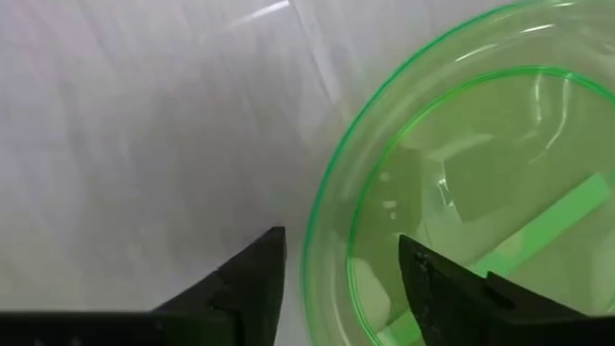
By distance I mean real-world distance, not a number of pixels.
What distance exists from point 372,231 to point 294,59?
2.45 inches

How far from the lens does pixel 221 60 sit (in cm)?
9.4

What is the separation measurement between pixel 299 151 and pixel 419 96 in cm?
4.2

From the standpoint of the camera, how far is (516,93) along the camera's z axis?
117 millimetres

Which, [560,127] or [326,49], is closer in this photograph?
[326,49]

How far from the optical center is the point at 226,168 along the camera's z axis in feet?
0.331

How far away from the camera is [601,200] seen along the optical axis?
0.131 metres

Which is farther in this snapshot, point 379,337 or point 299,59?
point 379,337

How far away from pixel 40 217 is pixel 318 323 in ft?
0.304

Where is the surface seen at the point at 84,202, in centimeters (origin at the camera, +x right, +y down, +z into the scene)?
(-6.2, 0.8, 9.5)

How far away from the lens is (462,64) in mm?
111

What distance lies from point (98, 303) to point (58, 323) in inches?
3.17

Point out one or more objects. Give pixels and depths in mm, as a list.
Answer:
- round translucent lime-green plastic plate [485, 206]: 124 mm

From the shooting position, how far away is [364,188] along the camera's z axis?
115 millimetres

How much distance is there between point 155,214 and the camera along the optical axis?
0.100 m

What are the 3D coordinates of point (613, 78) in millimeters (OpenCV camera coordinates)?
(106, -33, 121)

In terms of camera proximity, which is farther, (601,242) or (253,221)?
(601,242)

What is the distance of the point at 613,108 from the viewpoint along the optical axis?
0.406 ft
